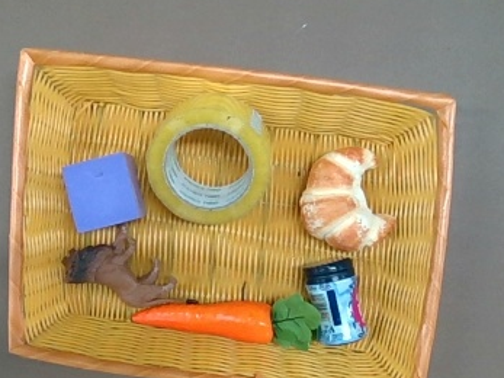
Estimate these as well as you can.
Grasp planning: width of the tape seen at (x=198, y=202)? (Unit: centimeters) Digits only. 10.8
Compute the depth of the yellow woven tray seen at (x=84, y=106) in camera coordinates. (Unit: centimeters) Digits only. 55.6
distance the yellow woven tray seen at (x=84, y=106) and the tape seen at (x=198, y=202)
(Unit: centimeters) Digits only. 15.3
